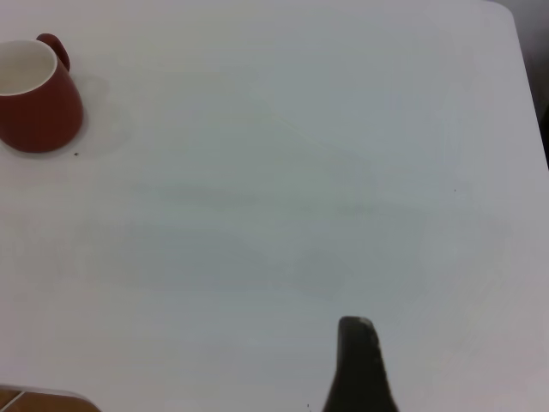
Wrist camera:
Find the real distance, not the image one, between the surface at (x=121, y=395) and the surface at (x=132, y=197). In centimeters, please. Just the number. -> 19.5
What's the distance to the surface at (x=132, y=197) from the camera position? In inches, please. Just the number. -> 21.2
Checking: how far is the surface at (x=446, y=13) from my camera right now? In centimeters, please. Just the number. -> 69.5
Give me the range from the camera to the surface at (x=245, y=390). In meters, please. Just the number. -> 0.449
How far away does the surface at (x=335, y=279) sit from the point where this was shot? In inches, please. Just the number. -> 19.7
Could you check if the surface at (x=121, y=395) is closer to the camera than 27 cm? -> No
